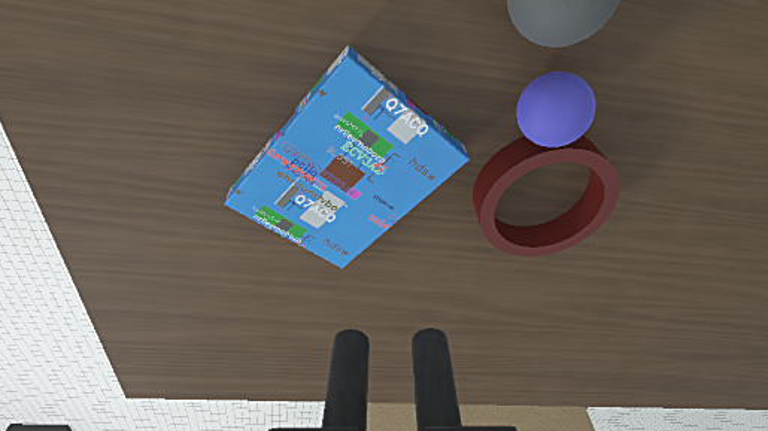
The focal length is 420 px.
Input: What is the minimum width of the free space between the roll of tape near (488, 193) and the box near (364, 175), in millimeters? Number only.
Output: 23
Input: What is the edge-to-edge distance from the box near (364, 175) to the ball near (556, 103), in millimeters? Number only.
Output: 35
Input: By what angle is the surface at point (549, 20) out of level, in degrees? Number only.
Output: 35
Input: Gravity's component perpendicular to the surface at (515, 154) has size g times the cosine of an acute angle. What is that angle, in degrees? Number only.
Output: 90
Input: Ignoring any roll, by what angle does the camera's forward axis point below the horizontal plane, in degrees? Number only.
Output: 50
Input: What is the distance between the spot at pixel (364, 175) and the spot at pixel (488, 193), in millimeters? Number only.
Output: 83
